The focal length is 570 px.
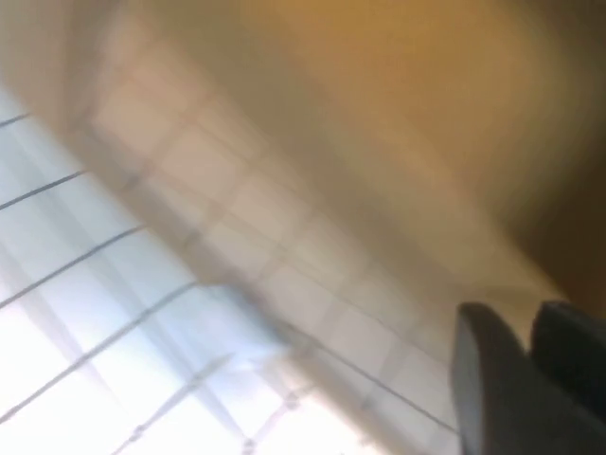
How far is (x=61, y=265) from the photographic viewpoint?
33.2cm

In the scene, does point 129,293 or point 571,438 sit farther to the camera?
point 129,293

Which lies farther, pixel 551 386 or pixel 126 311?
pixel 126 311

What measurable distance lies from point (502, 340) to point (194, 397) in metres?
0.27

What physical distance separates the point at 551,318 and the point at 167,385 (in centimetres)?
26.2

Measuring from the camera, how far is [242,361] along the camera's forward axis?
0.36 meters

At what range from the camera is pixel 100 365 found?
319 mm

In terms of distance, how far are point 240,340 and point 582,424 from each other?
303 millimetres

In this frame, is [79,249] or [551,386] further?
[79,249]

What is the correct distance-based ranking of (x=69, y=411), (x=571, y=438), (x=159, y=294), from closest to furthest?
(x=571, y=438)
(x=69, y=411)
(x=159, y=294)

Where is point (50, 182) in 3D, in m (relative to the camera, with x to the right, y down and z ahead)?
(-0.149, -0.031, 0.352)

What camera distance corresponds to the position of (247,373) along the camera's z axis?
1.171ft

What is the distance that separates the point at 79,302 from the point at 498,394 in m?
0.29

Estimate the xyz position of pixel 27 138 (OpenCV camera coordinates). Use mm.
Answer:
(-166, -59, 359)

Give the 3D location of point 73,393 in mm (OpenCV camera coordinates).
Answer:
(-117, 85, 305)

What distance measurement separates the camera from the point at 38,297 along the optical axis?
320 millimetres

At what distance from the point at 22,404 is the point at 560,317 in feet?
0.88

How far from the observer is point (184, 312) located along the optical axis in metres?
0.35

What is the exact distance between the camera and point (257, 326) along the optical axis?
0.37m

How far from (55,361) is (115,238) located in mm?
84

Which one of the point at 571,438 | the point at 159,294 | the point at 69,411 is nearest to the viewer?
the point at 571,438

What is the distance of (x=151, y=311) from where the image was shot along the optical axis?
1.140 feet

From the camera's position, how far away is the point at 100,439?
0.30 m
